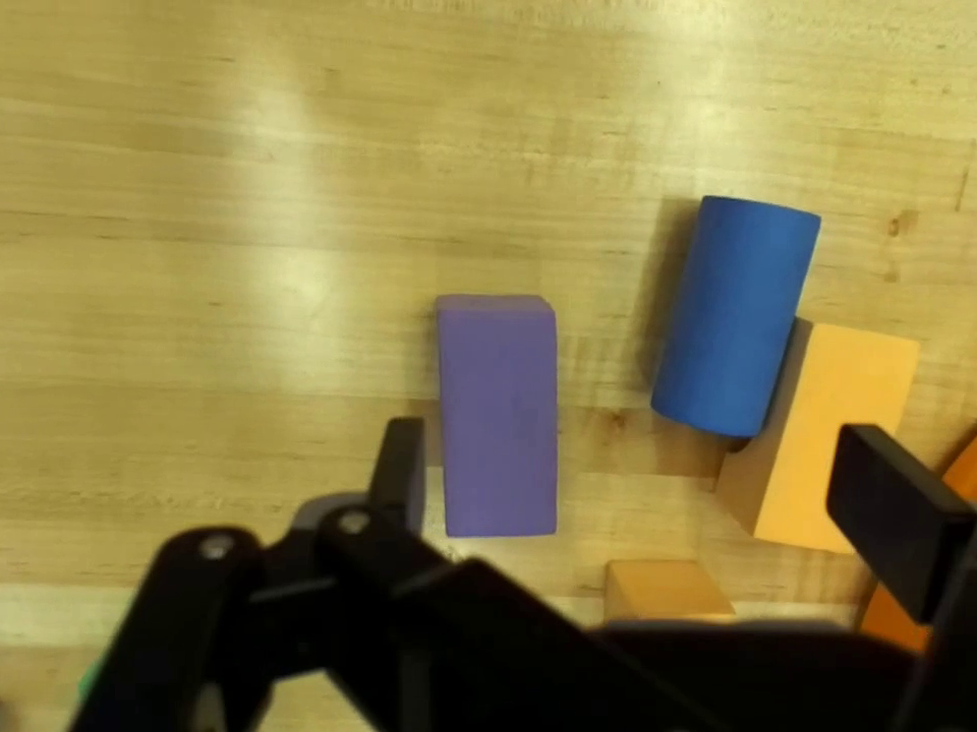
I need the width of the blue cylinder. 3.7 cm
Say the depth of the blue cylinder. 23.2 cm
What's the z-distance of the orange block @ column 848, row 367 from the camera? 24.1 cm
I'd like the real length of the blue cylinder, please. 7.4 cm
